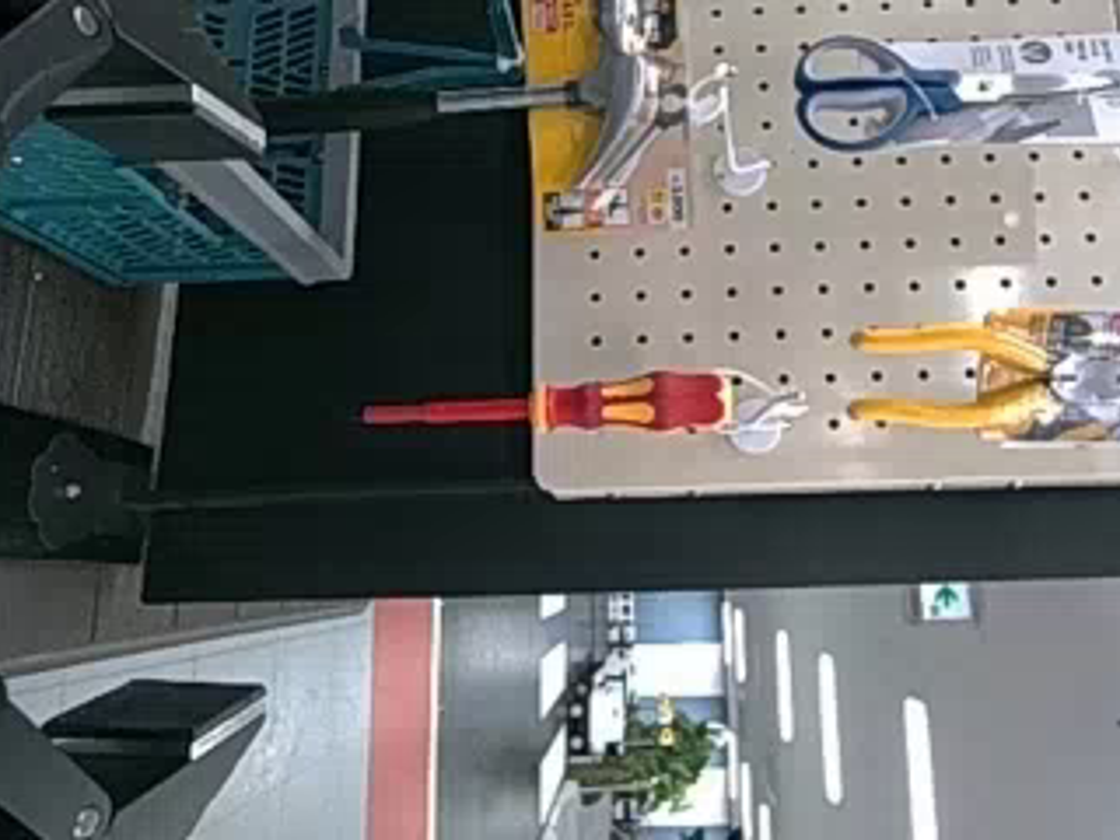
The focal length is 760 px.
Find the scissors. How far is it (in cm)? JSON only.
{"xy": [883, 92], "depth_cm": 40.5}
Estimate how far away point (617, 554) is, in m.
0.470
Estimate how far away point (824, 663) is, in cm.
279.0
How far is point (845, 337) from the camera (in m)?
0.475
